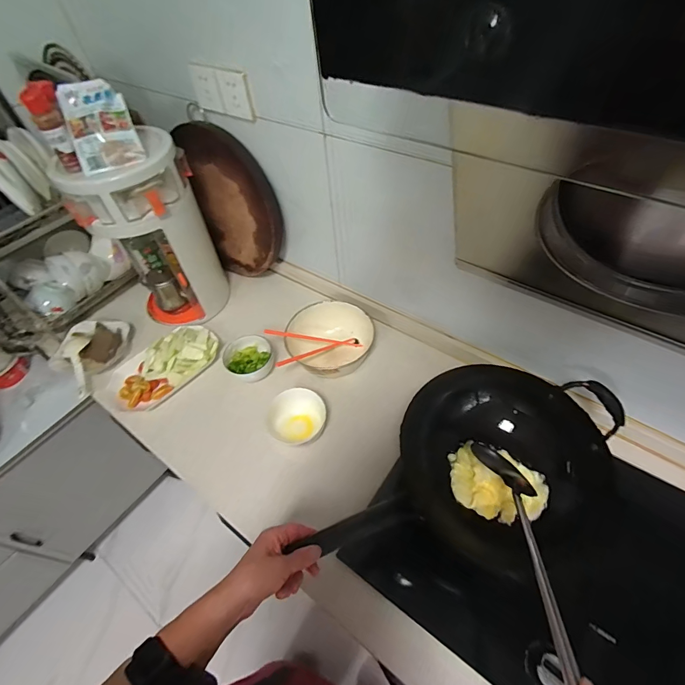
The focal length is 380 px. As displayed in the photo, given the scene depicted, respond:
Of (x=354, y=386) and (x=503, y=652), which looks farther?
(x=354, y=386)

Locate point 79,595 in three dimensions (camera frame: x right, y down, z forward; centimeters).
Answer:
(-84.5, 81.4, 123.0)

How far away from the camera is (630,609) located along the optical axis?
1.870ft

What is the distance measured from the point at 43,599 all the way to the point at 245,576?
1292 millimetres

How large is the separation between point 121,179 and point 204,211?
0.286m

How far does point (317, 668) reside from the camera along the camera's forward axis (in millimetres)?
1146

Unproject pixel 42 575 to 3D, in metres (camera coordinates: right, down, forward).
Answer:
(-0.845, 0.657, 1.078)

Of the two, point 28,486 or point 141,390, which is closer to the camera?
point 141,390

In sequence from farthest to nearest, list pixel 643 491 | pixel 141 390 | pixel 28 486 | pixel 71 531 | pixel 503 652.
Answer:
1. pixel 71 531
2. pixel 28 486
3. pixel 141 390
4. pixel 503 652
5. pixel 643 491

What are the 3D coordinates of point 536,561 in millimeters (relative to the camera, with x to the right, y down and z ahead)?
(235, 266, 463)

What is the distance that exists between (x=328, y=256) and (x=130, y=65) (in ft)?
2.550

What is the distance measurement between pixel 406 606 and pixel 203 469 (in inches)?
20.58

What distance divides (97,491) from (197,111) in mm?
1061

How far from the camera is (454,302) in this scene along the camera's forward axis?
2.841 ft

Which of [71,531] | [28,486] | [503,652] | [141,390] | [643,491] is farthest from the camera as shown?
[71,531]

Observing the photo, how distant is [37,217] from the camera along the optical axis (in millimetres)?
844

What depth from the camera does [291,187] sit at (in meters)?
0.933

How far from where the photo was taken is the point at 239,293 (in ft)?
3.590

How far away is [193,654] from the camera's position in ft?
1.275

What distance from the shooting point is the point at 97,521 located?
45.45 inches

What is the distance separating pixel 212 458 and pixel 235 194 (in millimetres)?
628

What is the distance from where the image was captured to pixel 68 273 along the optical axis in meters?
0.943
